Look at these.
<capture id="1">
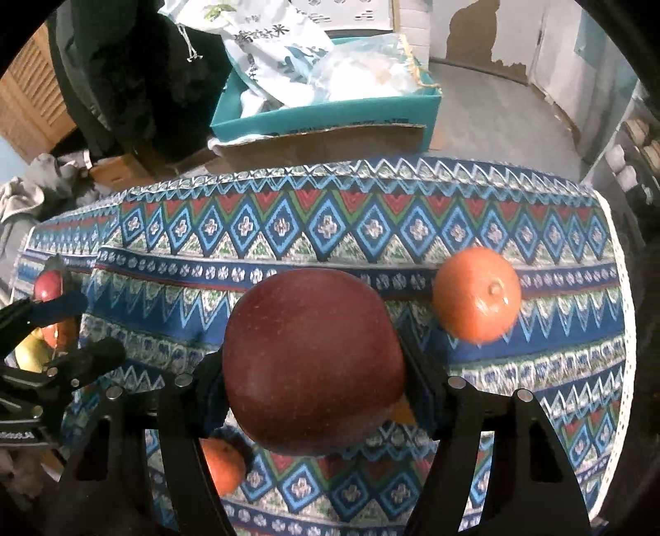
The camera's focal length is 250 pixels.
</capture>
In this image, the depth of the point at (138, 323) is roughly 19.5cm.
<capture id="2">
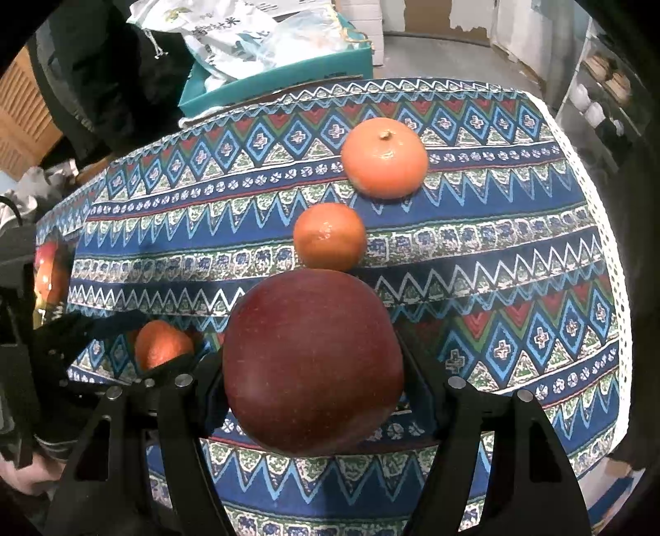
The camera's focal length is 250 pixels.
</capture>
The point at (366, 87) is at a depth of 21.3cm.
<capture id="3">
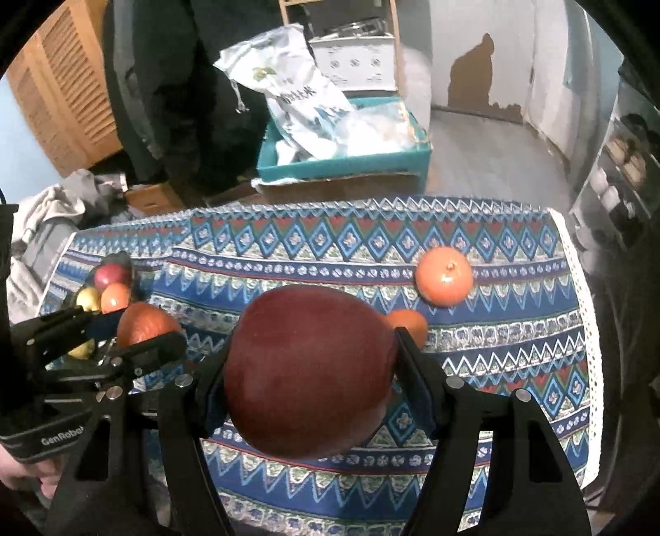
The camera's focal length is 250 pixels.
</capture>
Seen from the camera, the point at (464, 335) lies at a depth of 23.8cm.
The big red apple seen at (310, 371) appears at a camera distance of 6.8cm.
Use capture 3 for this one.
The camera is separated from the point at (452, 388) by 6.6cm.
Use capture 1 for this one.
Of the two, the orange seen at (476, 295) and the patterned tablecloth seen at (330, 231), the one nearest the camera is the orange.
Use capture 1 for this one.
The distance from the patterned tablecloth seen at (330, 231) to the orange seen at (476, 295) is 11.7cm.
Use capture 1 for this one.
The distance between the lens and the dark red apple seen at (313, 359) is 6.9cm.
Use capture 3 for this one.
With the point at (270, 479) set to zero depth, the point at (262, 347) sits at -10.2cm.
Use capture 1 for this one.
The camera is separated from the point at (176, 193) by 22.9cm.
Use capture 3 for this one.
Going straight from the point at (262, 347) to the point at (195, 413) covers 3.2cm.
